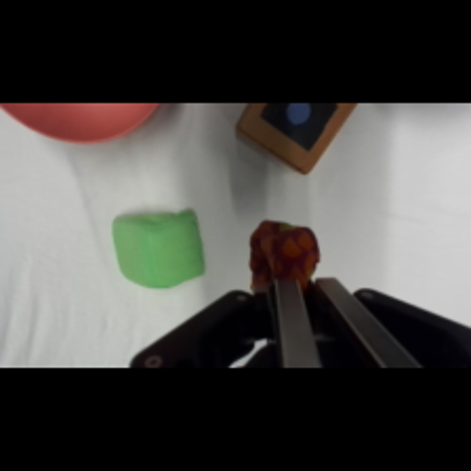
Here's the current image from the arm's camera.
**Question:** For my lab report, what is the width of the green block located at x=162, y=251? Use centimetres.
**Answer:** 9.8

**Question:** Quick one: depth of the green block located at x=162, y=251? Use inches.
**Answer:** 11.0

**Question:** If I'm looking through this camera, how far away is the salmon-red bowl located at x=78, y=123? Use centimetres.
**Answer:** 24.8

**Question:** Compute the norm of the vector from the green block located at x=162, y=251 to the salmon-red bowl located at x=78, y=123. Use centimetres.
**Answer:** 15.0

